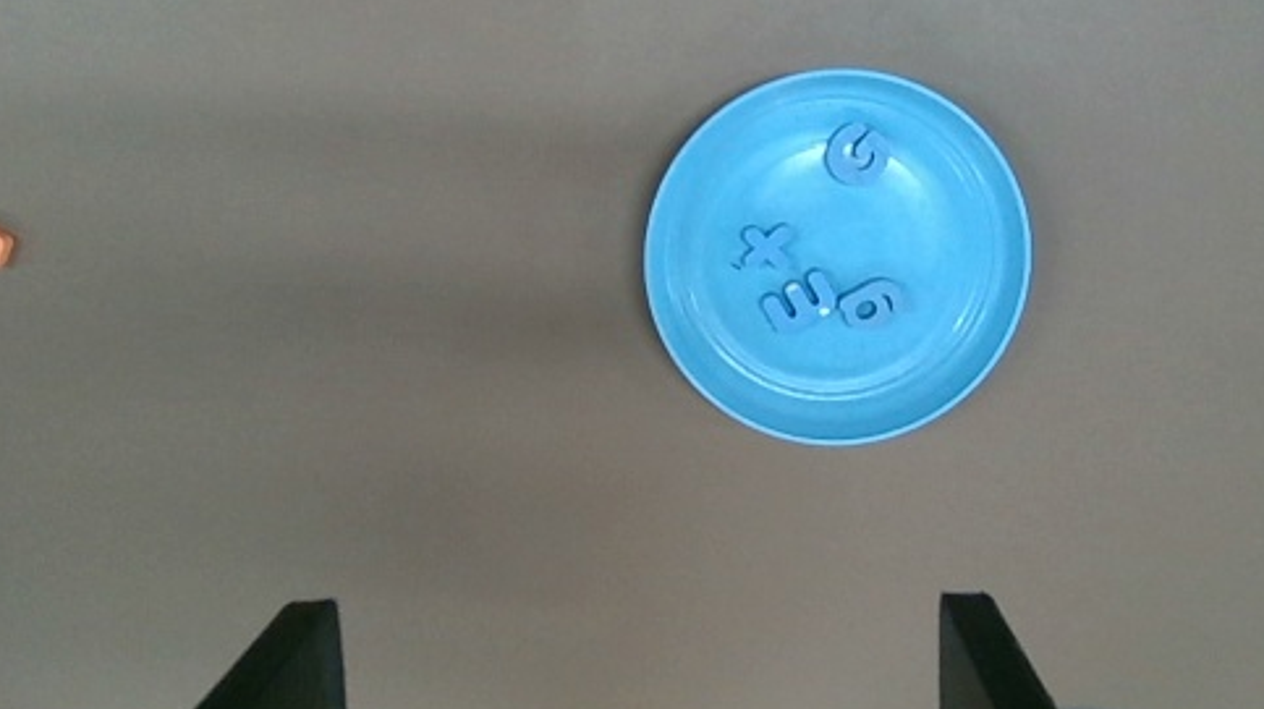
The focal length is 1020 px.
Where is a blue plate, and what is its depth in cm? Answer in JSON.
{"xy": [838, 247], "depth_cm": 54.0}
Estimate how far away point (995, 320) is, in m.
0.531
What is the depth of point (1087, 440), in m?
0.559
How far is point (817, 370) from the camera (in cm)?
55.2
